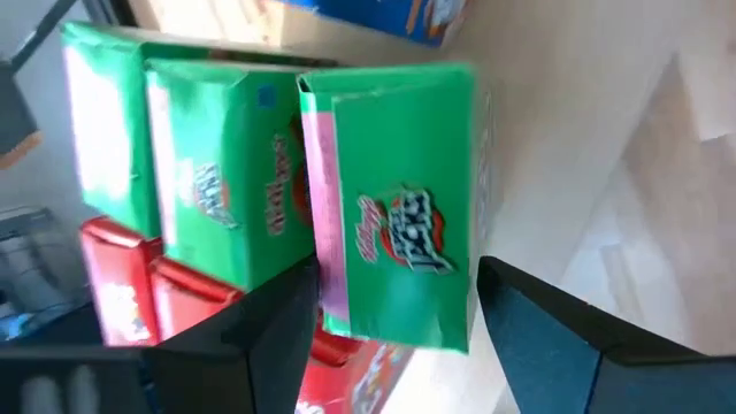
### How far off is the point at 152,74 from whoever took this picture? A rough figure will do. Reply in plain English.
The range from the camera to the point at 152,74 is 110 mm.

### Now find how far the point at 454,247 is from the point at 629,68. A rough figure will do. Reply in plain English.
Between the point at 629,68 and the point at 454,247, the distance is 131 mm.

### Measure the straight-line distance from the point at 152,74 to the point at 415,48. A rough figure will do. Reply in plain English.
The Euclidean distance from the point at 152,74 to the point at 415,48 measures 129 mm.

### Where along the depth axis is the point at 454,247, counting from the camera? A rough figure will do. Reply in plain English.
The point at 454,247 has a depth from the camera of 89 mm.

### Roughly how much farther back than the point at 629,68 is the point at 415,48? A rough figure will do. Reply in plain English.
The range offset of the point at 415,48 beyond the point at 629,68 is 38 mm.

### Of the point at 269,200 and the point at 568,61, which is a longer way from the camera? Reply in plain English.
Between the point at 269,200 and the point at 568,61, the greater distance from the camera belongs to the point at 568,61.

